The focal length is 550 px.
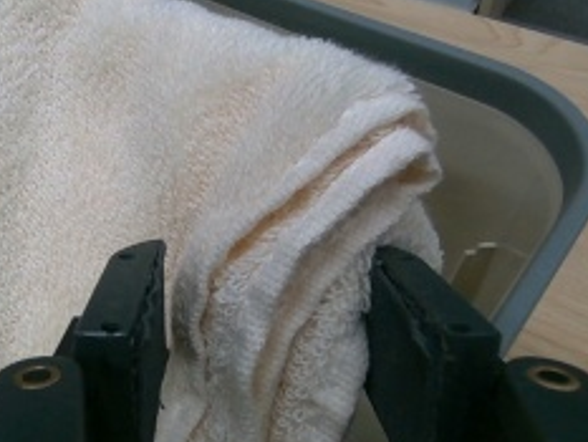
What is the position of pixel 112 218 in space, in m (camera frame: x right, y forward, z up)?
(-0.048, 0.139, 0.001)

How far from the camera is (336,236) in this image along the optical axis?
0.303 ft

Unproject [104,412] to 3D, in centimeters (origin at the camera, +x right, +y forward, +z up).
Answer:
(-2.5, 7.0, -2.6)

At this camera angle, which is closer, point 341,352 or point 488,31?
point 341,352

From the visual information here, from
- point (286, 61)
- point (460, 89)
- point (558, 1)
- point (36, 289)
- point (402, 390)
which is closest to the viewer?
point (402, 390)

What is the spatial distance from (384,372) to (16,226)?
115 mm

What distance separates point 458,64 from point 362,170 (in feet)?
0.281

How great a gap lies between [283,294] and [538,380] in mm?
38

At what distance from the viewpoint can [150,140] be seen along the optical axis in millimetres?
135

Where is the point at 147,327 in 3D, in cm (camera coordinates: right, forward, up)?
(-2.2, 8.0, -1.6)

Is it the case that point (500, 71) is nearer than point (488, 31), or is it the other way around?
point (500, 71)

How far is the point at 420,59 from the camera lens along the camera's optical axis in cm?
16.7

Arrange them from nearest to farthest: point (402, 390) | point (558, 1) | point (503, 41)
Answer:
point (402, 390) < point (503, 41) < point (558, 1)

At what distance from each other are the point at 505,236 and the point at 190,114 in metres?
0.099

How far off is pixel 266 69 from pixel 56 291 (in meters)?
0.079

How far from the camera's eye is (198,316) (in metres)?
0.092

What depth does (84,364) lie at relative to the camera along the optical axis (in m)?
0.069

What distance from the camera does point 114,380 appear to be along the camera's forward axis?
7.0cm

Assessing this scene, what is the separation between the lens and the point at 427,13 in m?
0.347

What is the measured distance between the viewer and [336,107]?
0.320ft

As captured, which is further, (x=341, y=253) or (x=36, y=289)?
(x=36, y=289)

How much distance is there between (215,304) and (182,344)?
0.034ft

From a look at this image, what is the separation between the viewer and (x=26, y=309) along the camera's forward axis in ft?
0.448
